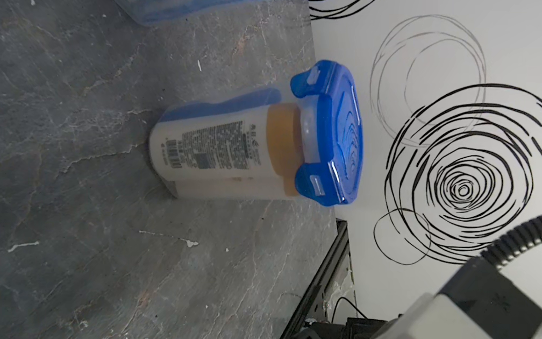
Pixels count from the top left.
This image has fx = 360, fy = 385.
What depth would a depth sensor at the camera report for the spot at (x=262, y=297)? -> 16.5 in
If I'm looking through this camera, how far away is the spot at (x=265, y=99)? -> 9.7 in
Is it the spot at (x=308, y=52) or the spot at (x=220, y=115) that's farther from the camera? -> The spot at (x=308, y=52)
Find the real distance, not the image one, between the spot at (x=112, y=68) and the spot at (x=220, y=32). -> 5.9 in
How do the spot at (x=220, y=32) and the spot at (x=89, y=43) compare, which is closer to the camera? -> The spot at (x=89, y=43)
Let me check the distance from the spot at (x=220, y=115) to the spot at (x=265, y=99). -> 1.3 in
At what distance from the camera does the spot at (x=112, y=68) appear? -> 10.4 in
